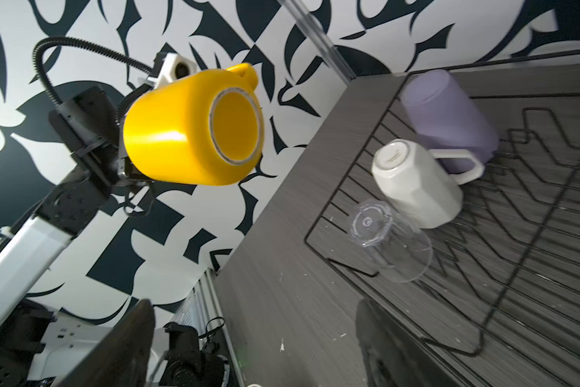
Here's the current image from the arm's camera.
Trimming the picture from its left side, which would disappear sooner: the lilac tumbler located at <450, 124> or the yellow mug located at <193, 127>?
Answer: The yellow mug.
Someone directly in front of the camera, looking back at it, wants to face the lilac tumbler located at <450, 124>. Should they turn left or right?
Answer: Left.
If the camera's view of one object were obstructed by the other after lining them up, which would be getting obstructed, the yellow mug located at <193, 127> or the lilac tumbler located at <450, 124>?
Answer: The lilac tumbler.
Which fits the blank to make this false, farther from or closer to: 'the yellow mug located at <193, 127> is ___ the camera than the lilac tumbler located at <450, 124>'?
Answer: Farther from.
